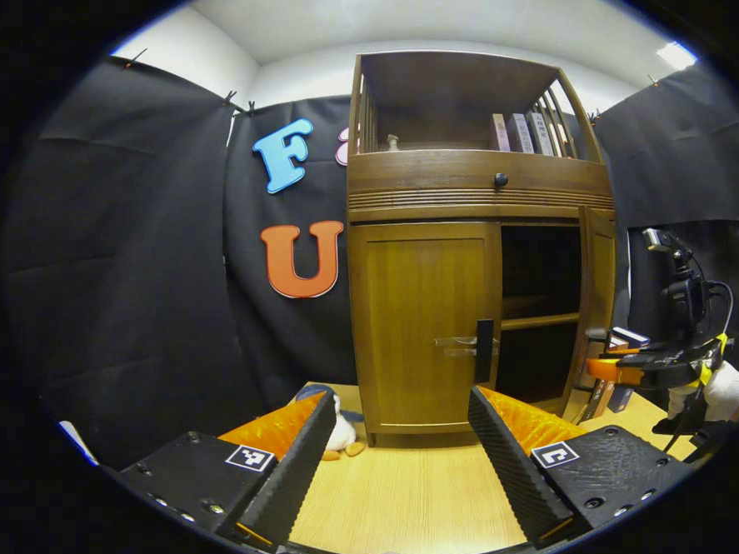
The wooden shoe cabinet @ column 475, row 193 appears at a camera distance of 40 centimeters.
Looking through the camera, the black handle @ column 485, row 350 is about 41 centimeters away.
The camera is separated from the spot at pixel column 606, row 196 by 35 centimeters.
